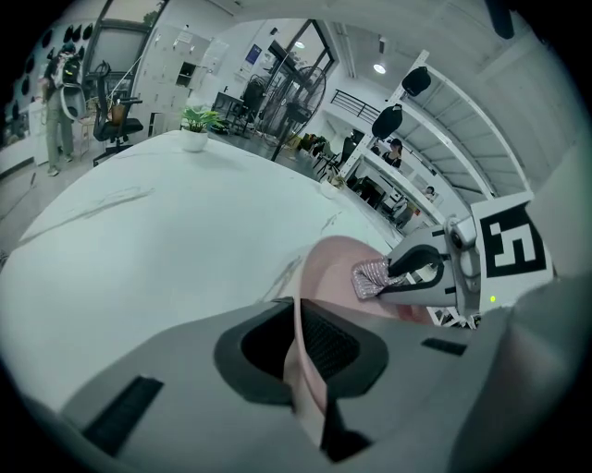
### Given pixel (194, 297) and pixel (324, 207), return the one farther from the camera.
Checking pixel (194, 297) against pixel (324, 207), the farther from the camera turns out to be pixel (324, 207).

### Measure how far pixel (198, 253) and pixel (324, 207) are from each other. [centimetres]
The real-world distance between pixel (198, 253) and pixel (324, 207) is approximately 29.4 centimetres.

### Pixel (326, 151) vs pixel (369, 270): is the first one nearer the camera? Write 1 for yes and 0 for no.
0

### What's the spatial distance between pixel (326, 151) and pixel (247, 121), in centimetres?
The distance separating pixel (326, 151) and pixel (247, 121) is roughly 204.4 centimetres.

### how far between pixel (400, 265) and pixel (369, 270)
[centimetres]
The Euclidean distance from pixel (400, 265) to pixel (369, 270) measures 4.0 centimetres.

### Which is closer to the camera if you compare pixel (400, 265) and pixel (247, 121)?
For pixel (400, 265) versus pixel (247, 121), closer to the camera is pixel (400, 265).

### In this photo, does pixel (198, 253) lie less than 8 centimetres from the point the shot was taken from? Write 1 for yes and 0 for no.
0

